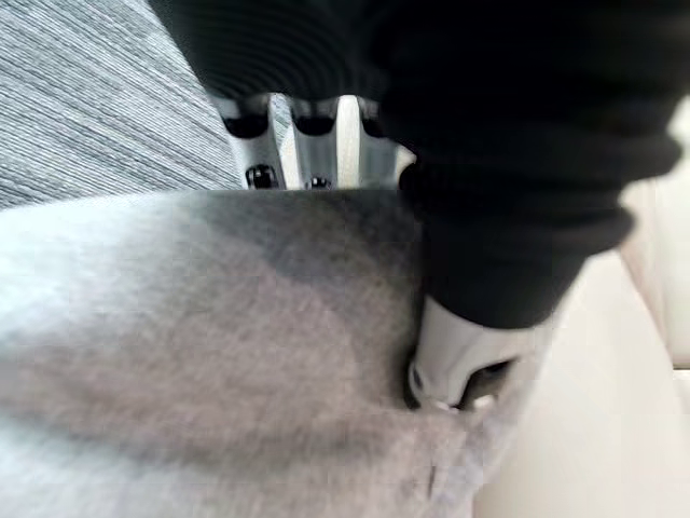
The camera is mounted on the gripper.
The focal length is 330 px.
How far back from the lens is the spot at pixel [32, 141]? In inches, please.
12.2
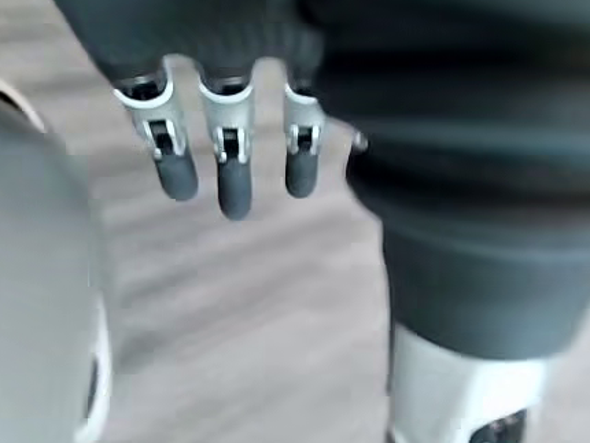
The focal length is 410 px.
How far back from the lens is the spot at pixel [277, 39]? In inches, please.
3.1
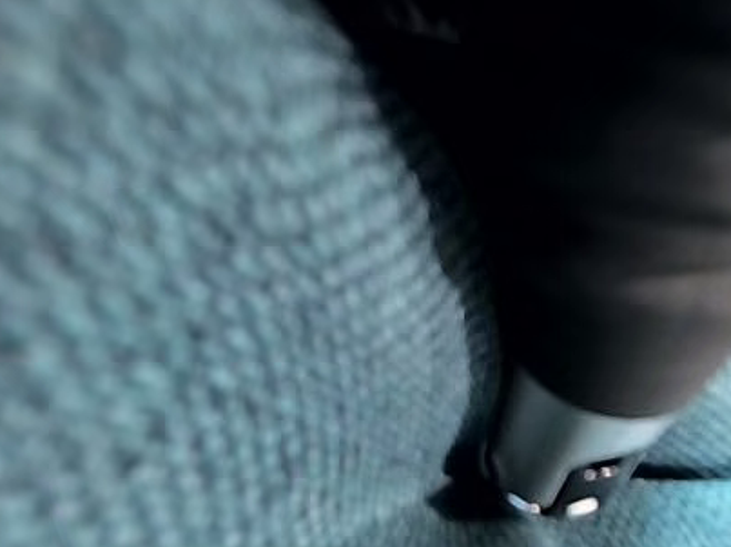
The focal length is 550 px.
How far back from the lens is the spot at pixel [73, 225]? In inches, please.
1.8
